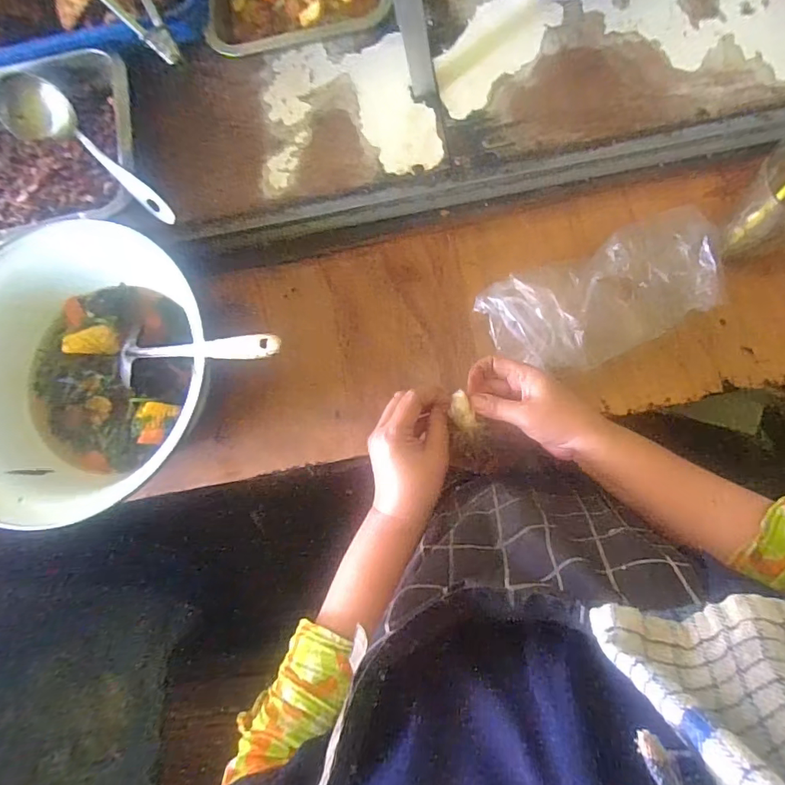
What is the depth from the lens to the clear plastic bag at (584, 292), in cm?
48.3
